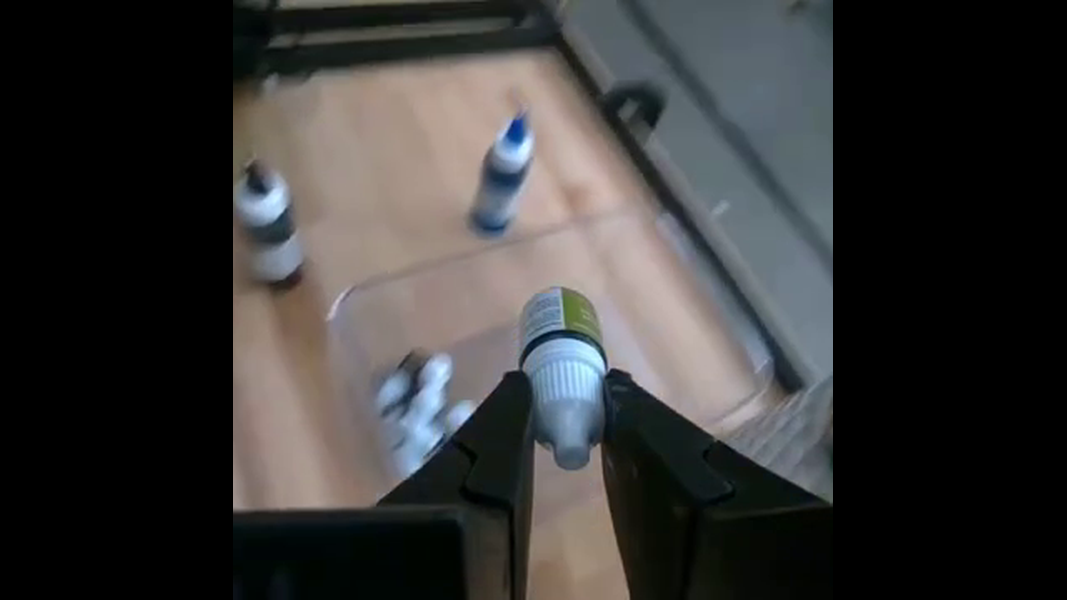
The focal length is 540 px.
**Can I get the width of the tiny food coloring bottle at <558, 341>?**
roughly 1.4 centimetres

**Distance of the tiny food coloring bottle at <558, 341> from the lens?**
roughly 11.1 centimetres

